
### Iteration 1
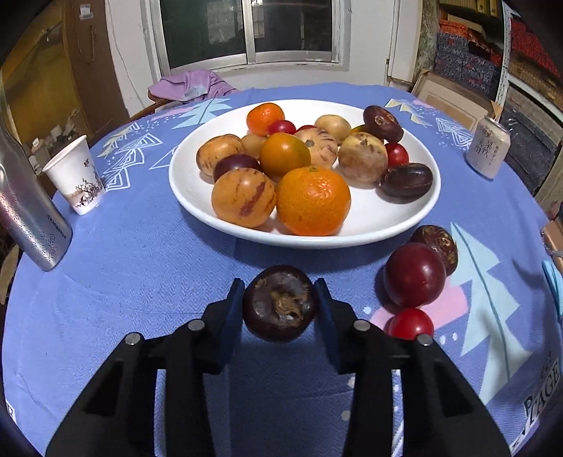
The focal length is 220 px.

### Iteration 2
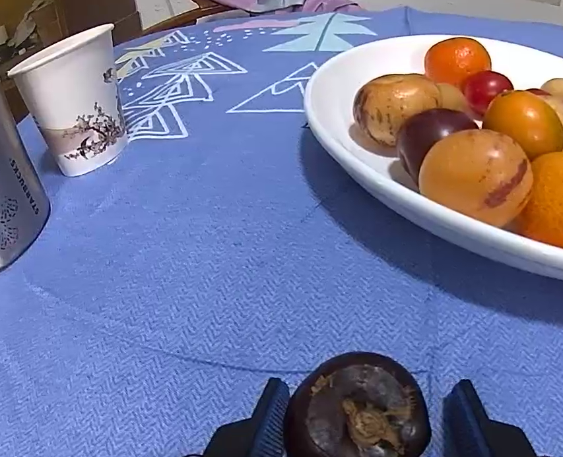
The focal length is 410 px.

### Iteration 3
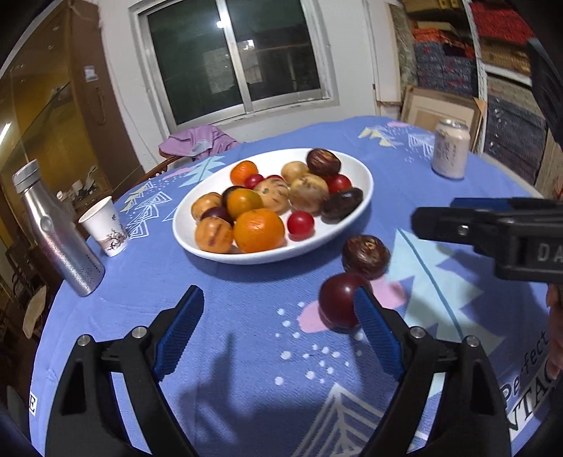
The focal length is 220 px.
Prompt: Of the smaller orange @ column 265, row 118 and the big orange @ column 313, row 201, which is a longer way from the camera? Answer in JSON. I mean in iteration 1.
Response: {"value": "smaller orange"}

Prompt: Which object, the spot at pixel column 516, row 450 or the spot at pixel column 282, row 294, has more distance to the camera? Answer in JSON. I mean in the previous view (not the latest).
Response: {"value": "spot at pixel column 282, row 294"}

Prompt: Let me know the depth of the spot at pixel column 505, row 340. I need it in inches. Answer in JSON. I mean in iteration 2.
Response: {"value_in": 4.9}

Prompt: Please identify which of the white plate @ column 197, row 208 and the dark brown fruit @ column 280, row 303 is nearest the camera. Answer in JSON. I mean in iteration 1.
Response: {"value": "dark brown fruit"}

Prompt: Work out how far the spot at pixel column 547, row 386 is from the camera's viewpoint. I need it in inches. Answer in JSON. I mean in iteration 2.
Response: {"value_in": 4.2}

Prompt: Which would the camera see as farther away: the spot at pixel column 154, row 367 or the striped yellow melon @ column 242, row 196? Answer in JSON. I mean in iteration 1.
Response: {"value": "striped yellow melon @ column 242, row 196"}

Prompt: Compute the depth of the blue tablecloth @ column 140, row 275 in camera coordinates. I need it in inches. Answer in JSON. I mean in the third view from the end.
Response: {"value_in": 5.5}

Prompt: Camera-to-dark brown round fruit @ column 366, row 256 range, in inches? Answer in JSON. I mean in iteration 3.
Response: {"value_in": 6.5}

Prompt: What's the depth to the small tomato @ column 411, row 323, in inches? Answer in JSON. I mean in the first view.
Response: {"value_in": 3.5}

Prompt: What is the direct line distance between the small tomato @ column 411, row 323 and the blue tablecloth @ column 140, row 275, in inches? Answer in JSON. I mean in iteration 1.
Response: {"value_in": 7.2}

